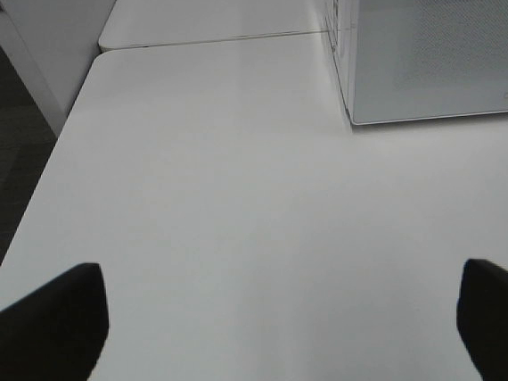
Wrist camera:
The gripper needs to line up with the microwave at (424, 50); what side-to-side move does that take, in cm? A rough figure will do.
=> right 15
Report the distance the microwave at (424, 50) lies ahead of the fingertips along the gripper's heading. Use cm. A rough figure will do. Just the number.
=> 36
